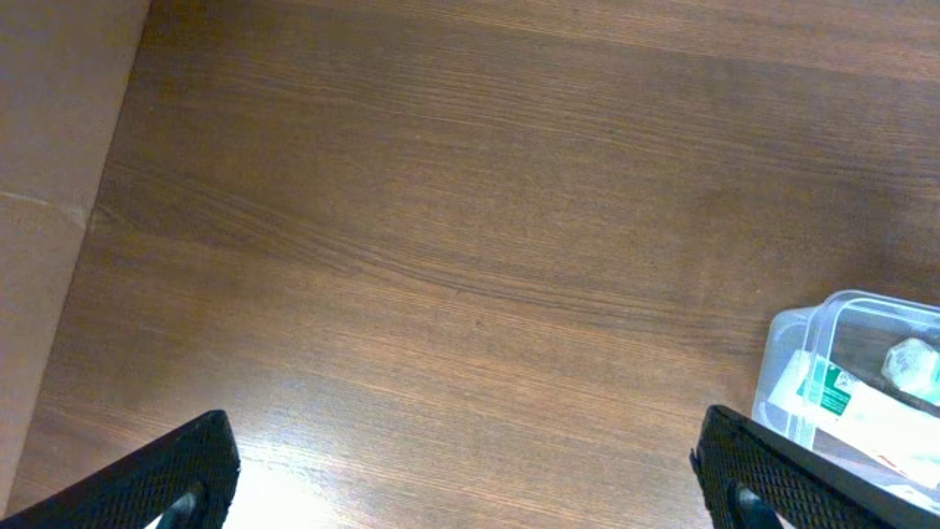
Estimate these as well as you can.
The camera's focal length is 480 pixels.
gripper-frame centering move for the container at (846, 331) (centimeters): 32.2 right, 15.7 down
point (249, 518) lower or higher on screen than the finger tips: lower
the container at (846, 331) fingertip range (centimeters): 44.9
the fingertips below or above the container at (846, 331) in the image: below
